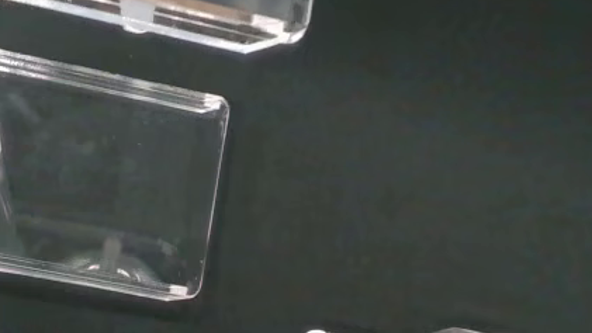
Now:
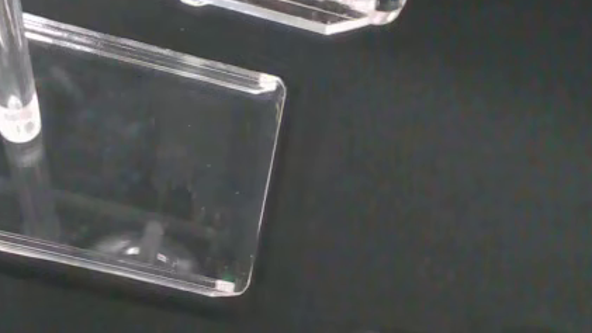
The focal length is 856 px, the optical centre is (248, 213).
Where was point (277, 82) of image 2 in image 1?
[221, 101]
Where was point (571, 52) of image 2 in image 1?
[489, 65]
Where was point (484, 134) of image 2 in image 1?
[413, 142]
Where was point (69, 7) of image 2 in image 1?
[24, 38]
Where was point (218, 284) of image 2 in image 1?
[172, 288]
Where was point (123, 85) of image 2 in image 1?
[76, 108]
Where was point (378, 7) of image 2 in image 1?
[286, 29]
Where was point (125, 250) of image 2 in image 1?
[84, 261]
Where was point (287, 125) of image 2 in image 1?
[231, 140]
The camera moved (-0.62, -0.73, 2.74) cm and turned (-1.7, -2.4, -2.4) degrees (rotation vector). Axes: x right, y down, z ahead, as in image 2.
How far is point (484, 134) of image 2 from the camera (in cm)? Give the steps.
Same point in image 1: (413, 142)
Lens distortion: small
Corrected for the turn = (413, 142) rotated by (1.7, 2.4, 2.4) degrees = (454, 123)
Shift in x = 454 − 484 = -30 px
Pixels from centre = 454 − 248 = 206 px
Depth = (focal length × move right − pixels from centre × move ahead) ÷ shift = (856 × (-0.62) − 206 × 2.74) ÷ (-30) = (-530.72 − 564.44) ÷ (-30) = -1095.16 ÷ (-30) = 36.5 cm
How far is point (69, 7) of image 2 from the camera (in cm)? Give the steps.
Same point in image 1: (24, 38)
Lens distortion: small
Corrected for the turn = (24, 38) rotated by (1.7, 2.4, 2.4) degrees = (69, 5)
Shift in y = 5 − 7 = -2 px, too small to triangulate
Estimated depth ≈ 35.9 cm
